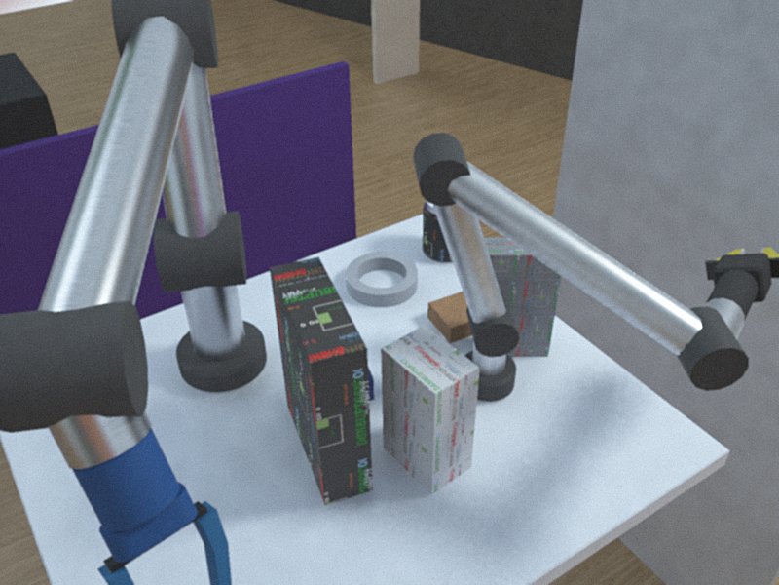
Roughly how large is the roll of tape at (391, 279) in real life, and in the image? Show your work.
Physical size ≈ 10.7 cm
Edge pixels: (346, 279), (417, 279)
Size in pixels = 417 − 346 = 71 px
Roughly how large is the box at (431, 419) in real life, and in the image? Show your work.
Physical size ≈ 18.7 cm
Edge pixels: (429, 329), (433, 492)
Size in pixels = √((433 − 429)² + (492 − 329)²) = 163 px
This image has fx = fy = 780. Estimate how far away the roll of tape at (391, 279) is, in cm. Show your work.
Distance from the camera = focal length × physical size / size in pixels = 780 × 10.7 / 71 = 117.5 cm
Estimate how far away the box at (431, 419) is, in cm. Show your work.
Distance from the camera = focal length × physical size / size in pixels = 780 × 18.7 / 163 = 89.5 cm
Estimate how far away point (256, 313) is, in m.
1.15
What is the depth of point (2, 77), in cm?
212.7
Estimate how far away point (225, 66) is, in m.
3.99
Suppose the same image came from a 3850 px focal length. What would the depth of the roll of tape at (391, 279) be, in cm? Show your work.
Distance from the camera = focal length × physical size / size in pixels = 3850 × 10.7 / 71 = 580.2 cm
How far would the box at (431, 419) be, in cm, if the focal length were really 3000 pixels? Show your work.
Distance from the camera = focal length × physical size / size in pixels = 3000 × 18.7 / 163 = 344.2 cm
